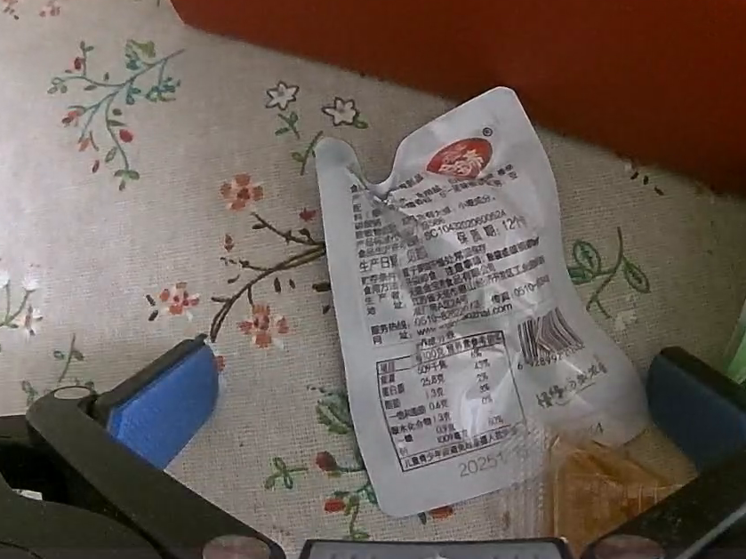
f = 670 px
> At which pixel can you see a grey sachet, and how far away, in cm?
(466,304), 13.9 centimeters
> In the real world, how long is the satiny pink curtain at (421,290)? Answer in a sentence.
I'd need a view that shows the satiny pink curtain, and this one doesn't.
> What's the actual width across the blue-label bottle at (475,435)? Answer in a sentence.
I don't see any blue-label bottle in this image.
